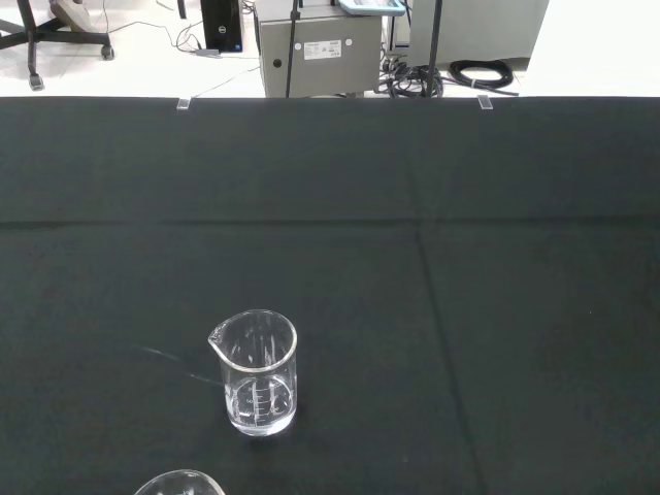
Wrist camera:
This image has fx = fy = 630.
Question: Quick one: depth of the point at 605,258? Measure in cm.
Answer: Depth: 76 centimeters.

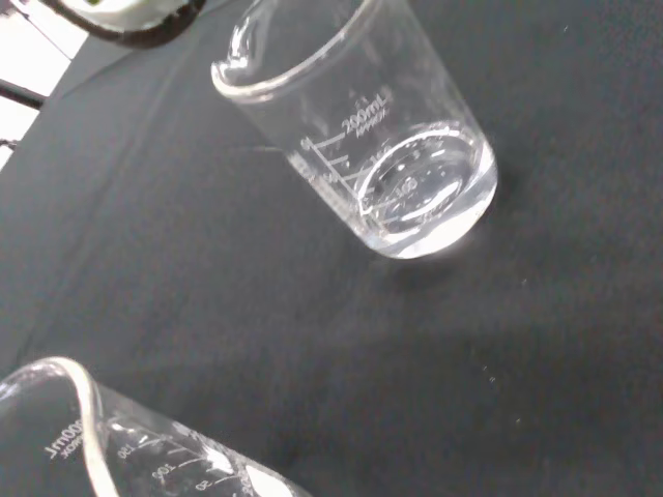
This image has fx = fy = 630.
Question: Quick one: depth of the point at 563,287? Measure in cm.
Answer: Depth: 21 centimeters.

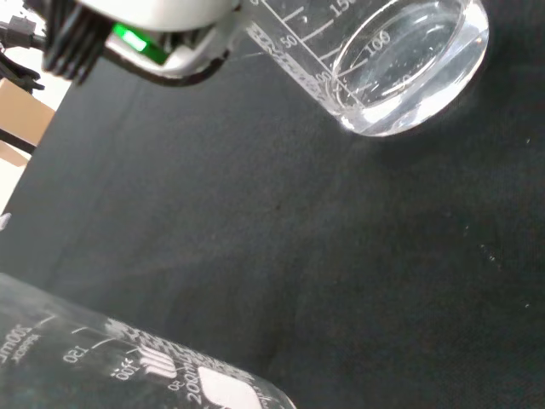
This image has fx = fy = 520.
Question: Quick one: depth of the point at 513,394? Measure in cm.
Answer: Depth: 12 centimeters.

